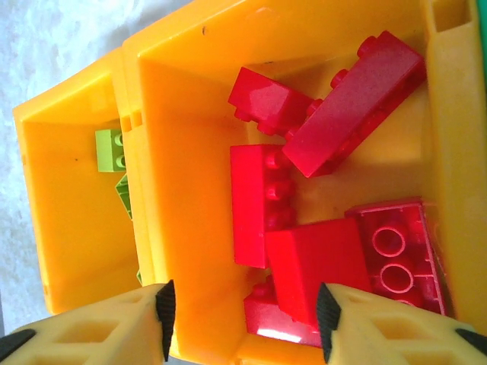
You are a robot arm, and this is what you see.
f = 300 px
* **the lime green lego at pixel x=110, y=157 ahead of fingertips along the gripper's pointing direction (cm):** 14
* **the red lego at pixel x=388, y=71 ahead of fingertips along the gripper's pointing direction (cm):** 5
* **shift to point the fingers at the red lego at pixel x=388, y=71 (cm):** right by 6 and up by 6
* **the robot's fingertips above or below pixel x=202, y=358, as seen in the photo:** above
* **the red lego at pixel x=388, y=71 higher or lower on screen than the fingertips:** higher
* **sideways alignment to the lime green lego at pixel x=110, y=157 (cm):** left by 10
